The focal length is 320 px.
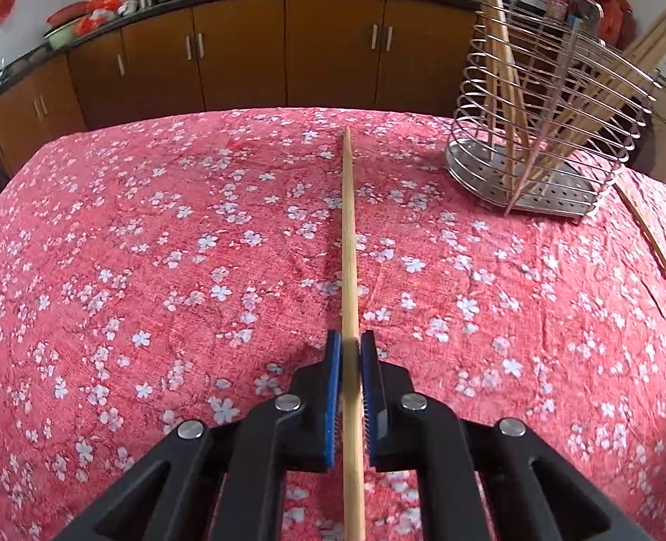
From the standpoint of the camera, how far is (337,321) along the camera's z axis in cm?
13.8

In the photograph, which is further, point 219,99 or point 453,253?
point 219,99

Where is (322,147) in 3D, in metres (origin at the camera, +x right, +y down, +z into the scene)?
(-0.009, -0.093, 0.227)

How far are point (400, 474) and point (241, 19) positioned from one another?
1.356 meters

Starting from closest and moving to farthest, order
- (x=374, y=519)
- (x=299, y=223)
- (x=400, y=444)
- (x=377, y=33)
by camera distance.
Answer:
1. (x=400, y=444)
2. (x=374, y=519)
3. (x=299, y=223)
4. (x=377, y=33)

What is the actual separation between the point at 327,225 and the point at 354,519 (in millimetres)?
145

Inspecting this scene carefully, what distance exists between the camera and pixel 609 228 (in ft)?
0.614

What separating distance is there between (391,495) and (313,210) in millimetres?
152

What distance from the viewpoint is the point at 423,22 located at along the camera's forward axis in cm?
89.1

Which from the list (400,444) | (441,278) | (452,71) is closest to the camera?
(400,444)

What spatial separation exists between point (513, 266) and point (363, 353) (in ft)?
0.370

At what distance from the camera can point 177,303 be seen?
0.462ft

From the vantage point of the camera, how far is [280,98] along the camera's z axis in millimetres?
1185

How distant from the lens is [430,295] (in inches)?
5.81

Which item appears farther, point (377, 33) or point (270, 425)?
point (377, 33)

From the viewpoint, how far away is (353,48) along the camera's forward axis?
1.006 metres

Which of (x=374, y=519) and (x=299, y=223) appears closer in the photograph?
(x=374, y=519)

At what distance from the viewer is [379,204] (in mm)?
187

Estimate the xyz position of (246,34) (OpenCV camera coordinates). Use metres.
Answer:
(-0.351, -0.910, 0.945)

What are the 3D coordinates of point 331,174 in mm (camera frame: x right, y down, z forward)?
(-1, -64, 206)

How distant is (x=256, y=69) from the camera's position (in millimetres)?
1070

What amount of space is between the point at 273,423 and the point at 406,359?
0.244ft

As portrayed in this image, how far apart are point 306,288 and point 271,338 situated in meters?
0.030
